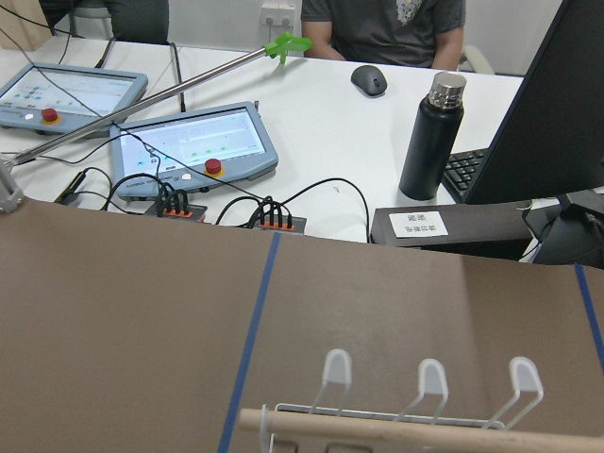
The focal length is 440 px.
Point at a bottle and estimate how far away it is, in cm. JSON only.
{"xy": [439, 117], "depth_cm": 66.9}
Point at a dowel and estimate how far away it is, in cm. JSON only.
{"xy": [288, 424], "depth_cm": 27.4}
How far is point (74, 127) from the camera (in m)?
0.871
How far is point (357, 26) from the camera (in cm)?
127.6
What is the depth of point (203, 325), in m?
0.509
